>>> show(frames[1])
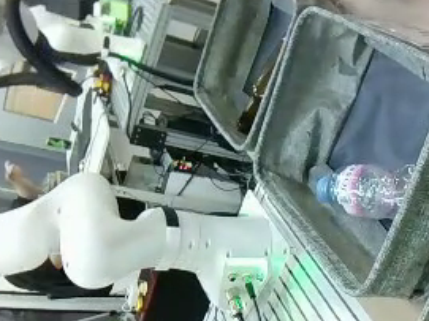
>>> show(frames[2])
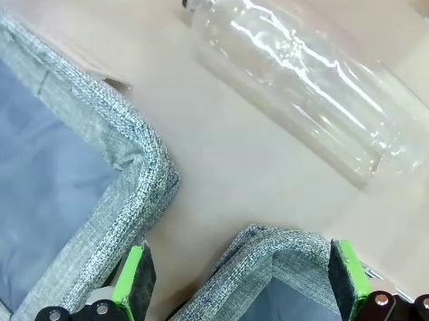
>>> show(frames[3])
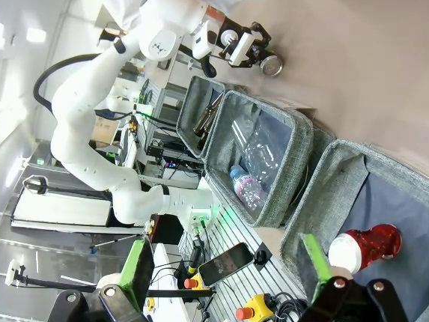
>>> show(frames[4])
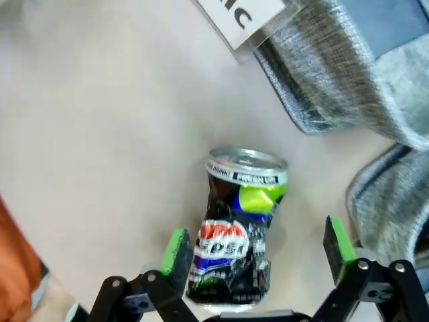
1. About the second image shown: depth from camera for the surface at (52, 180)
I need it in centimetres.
Maybe 24.2 centimetres.
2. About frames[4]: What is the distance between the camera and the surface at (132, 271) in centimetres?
About 21.8 centimetres from the camera.
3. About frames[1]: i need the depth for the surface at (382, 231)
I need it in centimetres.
57.6 centimetres.
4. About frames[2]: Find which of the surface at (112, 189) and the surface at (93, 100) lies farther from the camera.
The surface at (112, 189) is further.
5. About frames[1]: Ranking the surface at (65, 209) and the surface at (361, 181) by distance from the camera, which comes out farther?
Probably the surface at (65, 209).
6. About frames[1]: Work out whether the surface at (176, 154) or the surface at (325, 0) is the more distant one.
It would be the surface at (176, 154).
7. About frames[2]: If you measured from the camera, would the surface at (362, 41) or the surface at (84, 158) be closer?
The surface at (84, 158).
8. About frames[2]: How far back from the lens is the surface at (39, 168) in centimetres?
Somewhere near 24.3 centimetres.
